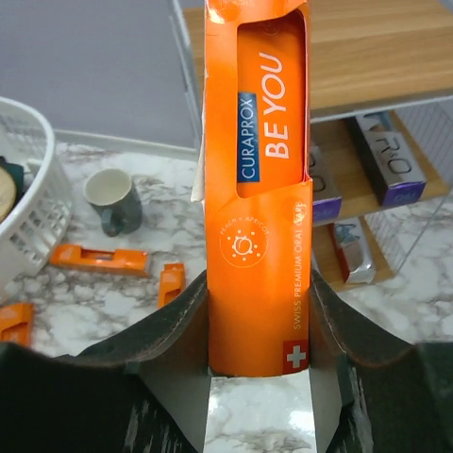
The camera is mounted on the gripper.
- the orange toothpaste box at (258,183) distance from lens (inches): 5
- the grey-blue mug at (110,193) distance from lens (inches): 26
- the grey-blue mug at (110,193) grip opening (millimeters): 72
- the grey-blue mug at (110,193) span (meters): 0.12
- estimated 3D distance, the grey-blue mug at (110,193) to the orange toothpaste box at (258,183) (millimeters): 600
